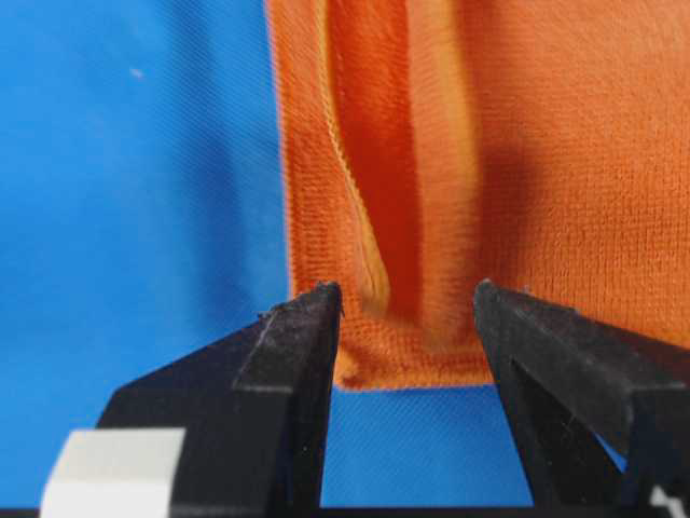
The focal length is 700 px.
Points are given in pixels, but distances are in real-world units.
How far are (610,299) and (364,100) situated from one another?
84 millimetres

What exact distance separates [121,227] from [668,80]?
160 mm

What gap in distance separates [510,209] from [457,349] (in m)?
0.039

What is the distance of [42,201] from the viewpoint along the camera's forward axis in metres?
0.223

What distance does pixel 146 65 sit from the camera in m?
0.219

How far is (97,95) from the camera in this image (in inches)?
8.72

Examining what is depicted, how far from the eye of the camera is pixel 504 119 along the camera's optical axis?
7.34 inches

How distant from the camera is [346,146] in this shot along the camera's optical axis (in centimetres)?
19.1

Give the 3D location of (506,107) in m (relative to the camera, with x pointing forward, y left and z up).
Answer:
(0.187, -0.044, 0.043)

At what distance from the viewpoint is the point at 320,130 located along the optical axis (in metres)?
0.197

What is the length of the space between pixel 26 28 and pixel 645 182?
0.195m

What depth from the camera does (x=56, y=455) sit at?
0.215 m

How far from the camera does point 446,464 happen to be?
195 millimetres

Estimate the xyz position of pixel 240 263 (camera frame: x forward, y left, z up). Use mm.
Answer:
(209, 30, 2)

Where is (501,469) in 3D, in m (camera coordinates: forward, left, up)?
(0.192, -0.044, -0.055)

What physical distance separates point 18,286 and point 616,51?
0.188m

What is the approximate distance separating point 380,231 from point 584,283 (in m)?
0.055

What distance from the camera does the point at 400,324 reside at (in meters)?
0.185
